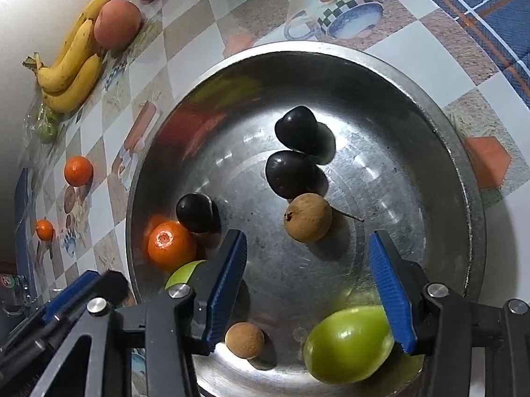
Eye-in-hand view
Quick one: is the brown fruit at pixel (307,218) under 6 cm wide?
yes
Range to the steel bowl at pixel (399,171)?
around 15.1 cm
